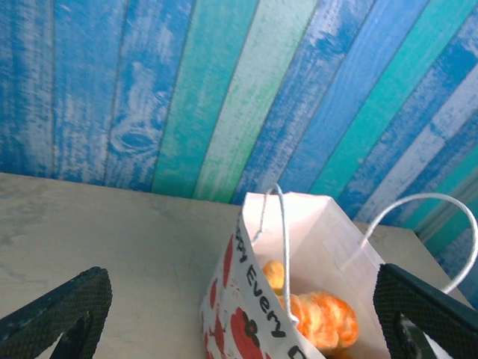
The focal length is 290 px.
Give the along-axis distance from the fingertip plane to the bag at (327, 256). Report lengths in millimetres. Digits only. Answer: 215
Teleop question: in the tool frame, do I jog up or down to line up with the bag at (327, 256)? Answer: down
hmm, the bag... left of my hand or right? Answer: right
